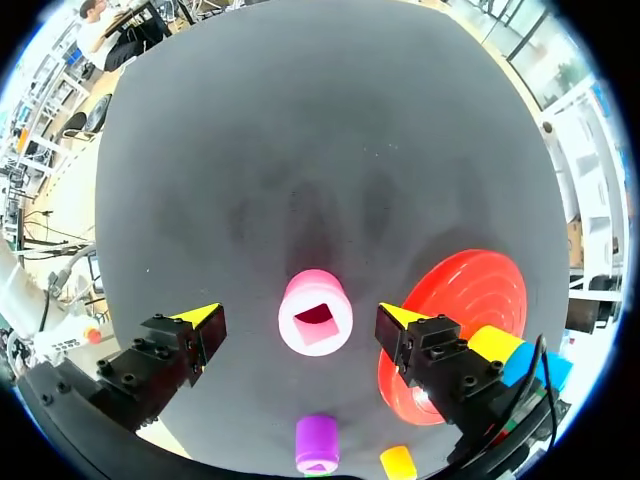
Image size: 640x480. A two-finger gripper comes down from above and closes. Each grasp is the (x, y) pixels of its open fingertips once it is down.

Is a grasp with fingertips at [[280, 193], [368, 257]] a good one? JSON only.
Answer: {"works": false, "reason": "misses"}

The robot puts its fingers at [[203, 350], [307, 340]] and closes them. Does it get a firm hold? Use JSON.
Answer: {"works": false, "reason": "finger_hits_object"}

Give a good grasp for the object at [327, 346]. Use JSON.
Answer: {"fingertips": [[269, 303], [362, 300]]}

